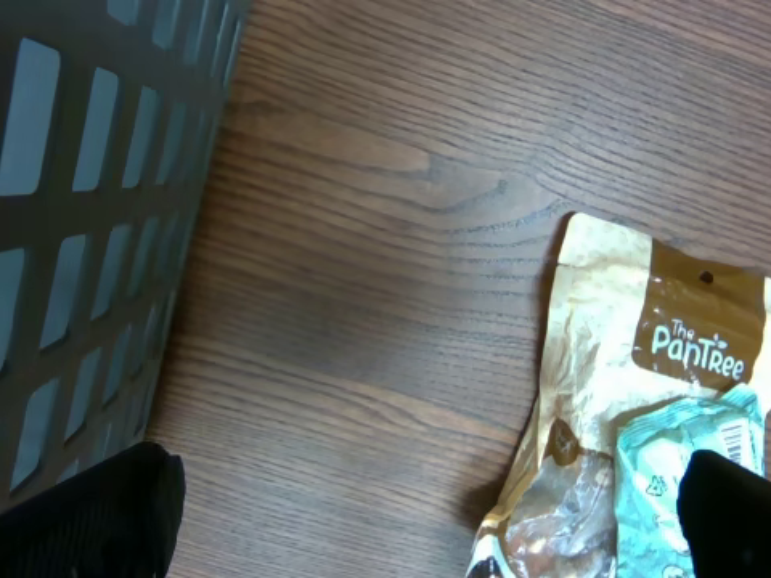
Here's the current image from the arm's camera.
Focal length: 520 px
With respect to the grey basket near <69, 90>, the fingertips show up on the right side of the frame.
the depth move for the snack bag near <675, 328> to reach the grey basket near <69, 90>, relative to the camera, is closer
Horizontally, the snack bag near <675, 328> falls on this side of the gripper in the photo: right
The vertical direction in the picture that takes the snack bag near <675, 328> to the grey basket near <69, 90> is up.
